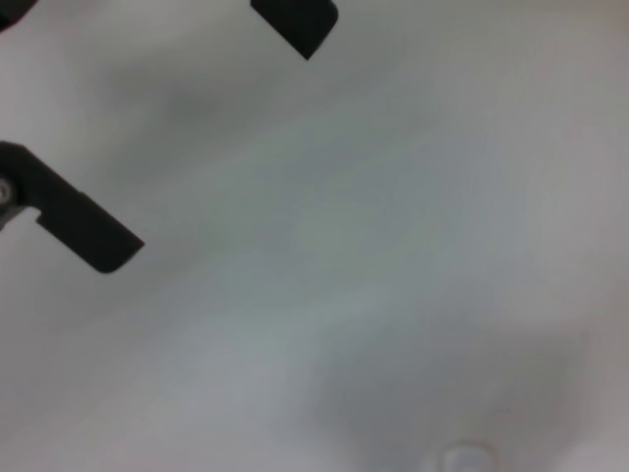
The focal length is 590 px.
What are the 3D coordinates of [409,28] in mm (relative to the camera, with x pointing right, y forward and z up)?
(34, 229, 80)

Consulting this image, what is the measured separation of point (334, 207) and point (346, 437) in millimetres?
80

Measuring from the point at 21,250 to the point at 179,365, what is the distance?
0.076m

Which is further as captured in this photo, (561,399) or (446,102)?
(446,102)

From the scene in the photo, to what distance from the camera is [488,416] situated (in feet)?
0.654

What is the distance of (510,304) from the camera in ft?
0.675

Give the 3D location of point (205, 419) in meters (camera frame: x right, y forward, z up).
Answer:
(-0.040, 0.208, -0.063)

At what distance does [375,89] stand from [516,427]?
0.129 meters

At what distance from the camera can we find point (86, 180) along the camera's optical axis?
22.9 cm

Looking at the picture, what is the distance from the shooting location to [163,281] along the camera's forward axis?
219 mm

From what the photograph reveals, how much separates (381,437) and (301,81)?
5.24 inches

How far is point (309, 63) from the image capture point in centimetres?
23.0

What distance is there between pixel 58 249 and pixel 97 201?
0.90 inches

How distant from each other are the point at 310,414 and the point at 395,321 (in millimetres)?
43

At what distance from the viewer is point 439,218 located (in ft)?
0.701

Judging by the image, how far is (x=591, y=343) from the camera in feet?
0.659

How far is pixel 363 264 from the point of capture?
0.213m

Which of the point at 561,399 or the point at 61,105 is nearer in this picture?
the point at 561,399

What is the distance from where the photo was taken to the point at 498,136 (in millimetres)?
218

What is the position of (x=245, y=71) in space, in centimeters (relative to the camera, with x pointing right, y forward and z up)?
(-3.0, 23.2, 6.5)

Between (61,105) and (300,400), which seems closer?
(300,400)
